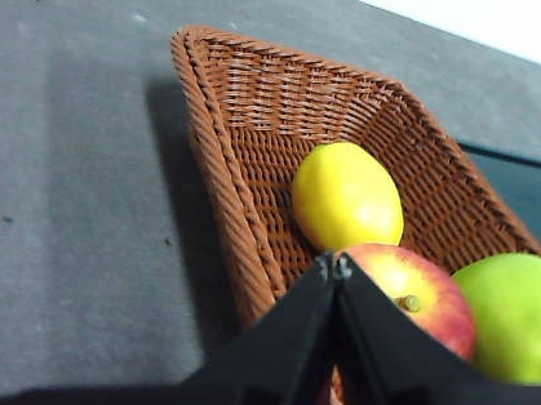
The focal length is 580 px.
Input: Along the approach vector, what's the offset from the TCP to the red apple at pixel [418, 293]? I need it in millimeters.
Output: About 95mm
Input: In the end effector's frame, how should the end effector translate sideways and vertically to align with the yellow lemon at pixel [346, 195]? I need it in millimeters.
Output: Right 5mm, down 54mm
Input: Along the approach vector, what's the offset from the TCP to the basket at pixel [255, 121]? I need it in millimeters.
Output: About 282mm
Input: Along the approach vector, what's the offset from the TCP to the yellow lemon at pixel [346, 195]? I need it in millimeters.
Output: About 168mm
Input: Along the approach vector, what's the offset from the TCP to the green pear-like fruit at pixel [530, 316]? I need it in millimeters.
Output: About 104mm
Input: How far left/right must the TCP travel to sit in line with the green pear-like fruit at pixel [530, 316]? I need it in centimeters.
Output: Right 8.1cm
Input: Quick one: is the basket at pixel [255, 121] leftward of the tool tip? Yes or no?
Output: Yes
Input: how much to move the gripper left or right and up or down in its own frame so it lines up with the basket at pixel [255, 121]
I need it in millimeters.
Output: Left 56mm, down 50mm
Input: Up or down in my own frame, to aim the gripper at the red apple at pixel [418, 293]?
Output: Down
